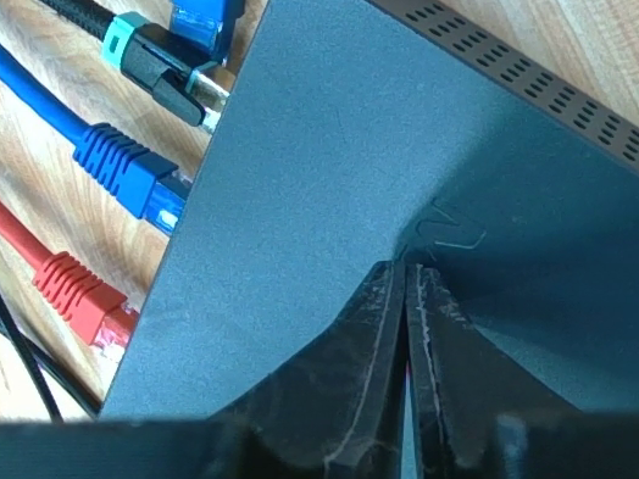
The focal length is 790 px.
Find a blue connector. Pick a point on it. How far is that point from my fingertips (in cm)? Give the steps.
Where the fingertips would meet: at (415, 283), depth ≈ 14.9 cm
Blue connector: at (132, 172), depth ≈ 17.9 cm
Ahead = object depth − fingertip depth = 17.9 − 14.9 = 3.0 cm
Right of the fingertips ≈ -6.5 cm
Down from the fingertips ≈ -2.2 cm
Straight-line distance = √(ahead² + right² + down²) = √(3.0² + (-6.5)² + (-2.2)²) = 7.5 cm
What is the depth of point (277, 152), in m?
0.148
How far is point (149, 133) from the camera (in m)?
0.193
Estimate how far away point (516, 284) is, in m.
0.142
